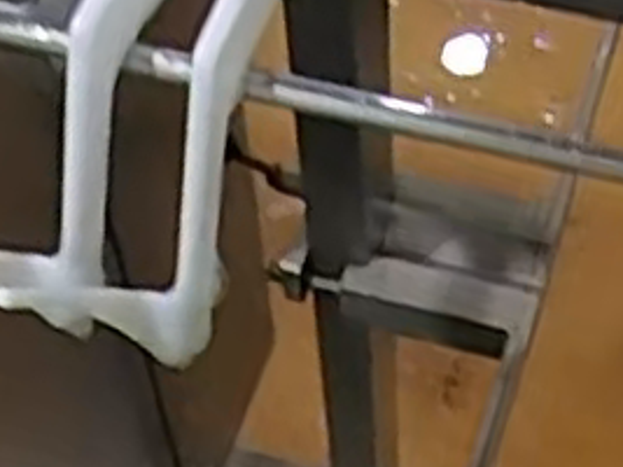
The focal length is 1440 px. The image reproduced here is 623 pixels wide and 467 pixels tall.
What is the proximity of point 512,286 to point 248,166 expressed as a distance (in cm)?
18.3

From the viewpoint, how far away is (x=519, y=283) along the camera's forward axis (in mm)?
922

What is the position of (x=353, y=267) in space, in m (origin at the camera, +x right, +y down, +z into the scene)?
(0.027, 0.021, 0.911)

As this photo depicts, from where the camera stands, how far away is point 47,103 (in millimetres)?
790

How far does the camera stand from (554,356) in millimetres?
1695

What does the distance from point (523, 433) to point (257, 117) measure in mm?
916

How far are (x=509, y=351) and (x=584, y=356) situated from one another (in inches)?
33.61

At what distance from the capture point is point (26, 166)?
0.84 m

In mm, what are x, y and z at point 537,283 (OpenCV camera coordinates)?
(146, 32, 924)

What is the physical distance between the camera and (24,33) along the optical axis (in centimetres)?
73.5

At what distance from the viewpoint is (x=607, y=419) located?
173.3 centimetres

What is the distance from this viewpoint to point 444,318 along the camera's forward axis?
35.49 inches

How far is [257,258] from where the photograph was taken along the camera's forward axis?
3.149 feet

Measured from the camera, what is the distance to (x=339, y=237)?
915 millimetres

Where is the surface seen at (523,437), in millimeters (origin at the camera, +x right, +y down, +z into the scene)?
(252, 242, 1699)

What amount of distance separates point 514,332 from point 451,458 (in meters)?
0.81
